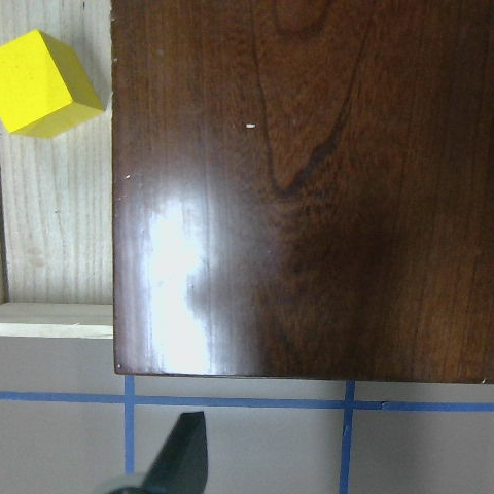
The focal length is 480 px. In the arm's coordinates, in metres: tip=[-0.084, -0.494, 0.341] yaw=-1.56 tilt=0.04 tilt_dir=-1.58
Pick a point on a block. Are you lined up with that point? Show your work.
Block: at (35, 81)
Spot straight below the gripper: (323, 316)
Error right in the picture ≈ -0.180 m
Error up in the picture ≈ 0.151 m
Picture right, in the arm's axes = (cos(yaw), sin(yaw)) = (cos(-1.56), sin(-1.56)) = (0.011, -1.000)
Picture up, in the arm's axes = (-sin(yaw), cos(yaw)) = (1.000, 0.011)
Move = error right × picture right + error up × picture up = -0.180 × (0.011, -1.000) + 0.151 × (1.000, 0.011) = (0.149, 0.182) m
New position = tip + move = (-0.084, -0.494) + (0.149, 0.182) = (0.065, -0.312) m
Distance to move = √(0.149² + 0.182²) = 0.235 m
Lined up (within 0.02 m)? 0.235 ≥ 0.02, so no
